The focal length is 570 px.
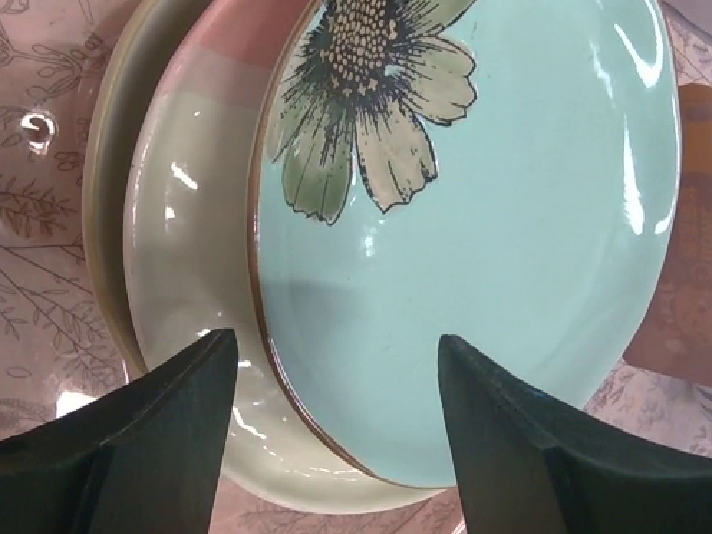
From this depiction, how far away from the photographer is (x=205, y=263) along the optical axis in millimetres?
153

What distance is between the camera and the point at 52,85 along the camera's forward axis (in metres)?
0.18

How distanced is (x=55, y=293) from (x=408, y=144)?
0.13m

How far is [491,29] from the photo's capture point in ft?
0.61

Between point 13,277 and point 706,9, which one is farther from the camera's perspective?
point 706,9

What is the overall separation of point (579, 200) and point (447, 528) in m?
0.22

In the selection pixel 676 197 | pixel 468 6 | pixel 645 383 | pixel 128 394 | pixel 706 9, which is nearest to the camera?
pixel 128 394

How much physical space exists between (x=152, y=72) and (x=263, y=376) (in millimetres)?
92

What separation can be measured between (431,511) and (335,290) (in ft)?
0.70

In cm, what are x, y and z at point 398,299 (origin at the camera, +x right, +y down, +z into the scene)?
(1.4, 1.1, 18.3)

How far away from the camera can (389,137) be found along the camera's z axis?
0.570ft

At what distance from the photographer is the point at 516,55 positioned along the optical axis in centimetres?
19.3

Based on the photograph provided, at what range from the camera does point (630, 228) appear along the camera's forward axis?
0.769 ft

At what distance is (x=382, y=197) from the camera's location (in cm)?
17.7

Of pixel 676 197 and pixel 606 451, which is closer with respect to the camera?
pixel 606 451

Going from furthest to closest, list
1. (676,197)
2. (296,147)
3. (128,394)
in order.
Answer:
(676,197), (296,147), (128,394)

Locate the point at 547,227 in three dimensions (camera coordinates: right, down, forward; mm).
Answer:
(73, -15, 216)

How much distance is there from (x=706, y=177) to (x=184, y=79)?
22.4cm

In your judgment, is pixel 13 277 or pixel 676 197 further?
pixel 676 197

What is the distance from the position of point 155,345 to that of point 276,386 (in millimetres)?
39

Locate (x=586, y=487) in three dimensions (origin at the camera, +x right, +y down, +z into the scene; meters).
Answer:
(0.025, 0.024, 0.061)

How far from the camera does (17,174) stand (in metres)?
0.18

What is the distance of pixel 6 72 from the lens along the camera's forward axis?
173 millimetres
